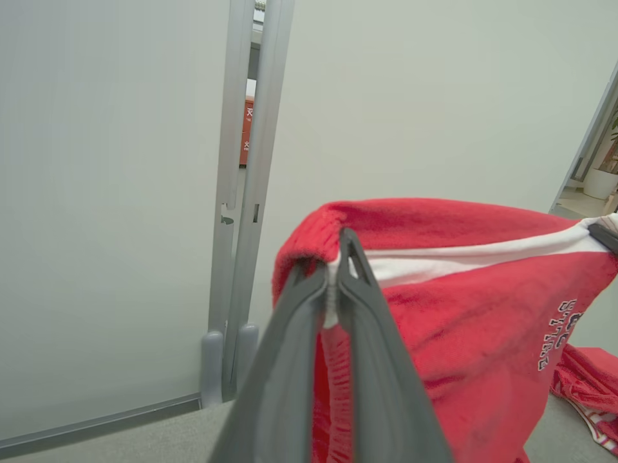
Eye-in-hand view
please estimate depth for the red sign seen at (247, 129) 0.47 m.
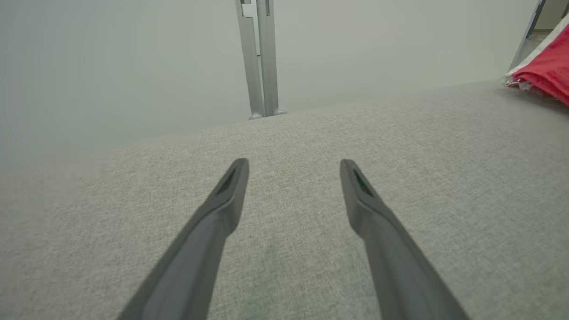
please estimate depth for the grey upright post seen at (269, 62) 0.55 m.
